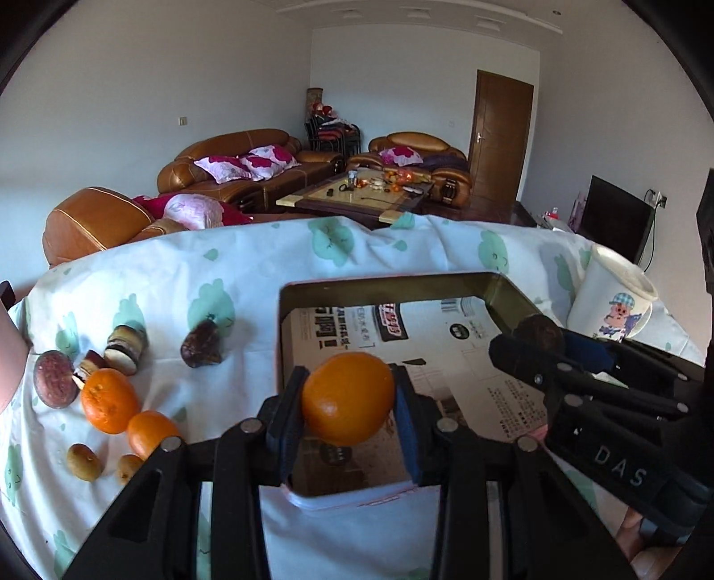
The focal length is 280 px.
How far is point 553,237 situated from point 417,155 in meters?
3.366

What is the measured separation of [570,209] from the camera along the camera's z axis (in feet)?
6.811

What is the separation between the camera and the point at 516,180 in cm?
340.2

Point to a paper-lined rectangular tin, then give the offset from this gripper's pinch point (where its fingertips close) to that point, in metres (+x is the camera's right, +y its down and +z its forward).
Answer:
(384, 281), offset (0.029, -0.054, 0.086)

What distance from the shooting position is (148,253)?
211mm

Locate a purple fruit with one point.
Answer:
[54,386]

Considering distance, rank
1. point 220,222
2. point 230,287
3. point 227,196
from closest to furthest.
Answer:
point 230,287, point 220,222, point 227,196

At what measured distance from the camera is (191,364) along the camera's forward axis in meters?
0.176

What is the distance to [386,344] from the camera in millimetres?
216

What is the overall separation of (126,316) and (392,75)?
4576 millimetres

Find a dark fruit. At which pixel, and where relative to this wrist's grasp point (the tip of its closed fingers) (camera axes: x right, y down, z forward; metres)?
[201,344], offset (-0.104, -0.008, 0.041)

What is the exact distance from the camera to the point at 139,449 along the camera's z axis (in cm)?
10.7

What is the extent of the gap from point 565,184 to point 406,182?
6.834ft

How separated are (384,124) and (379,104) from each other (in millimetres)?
346

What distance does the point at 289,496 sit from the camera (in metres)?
0.089

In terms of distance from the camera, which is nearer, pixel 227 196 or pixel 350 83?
pixel 227 196

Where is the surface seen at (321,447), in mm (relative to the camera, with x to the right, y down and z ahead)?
(-16, 84, 146)

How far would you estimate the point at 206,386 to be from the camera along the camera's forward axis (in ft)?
0.568

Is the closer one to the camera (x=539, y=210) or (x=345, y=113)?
(x=539, y=210)

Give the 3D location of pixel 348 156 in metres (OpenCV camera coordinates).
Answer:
(-0.002, -2.188, 3.588)
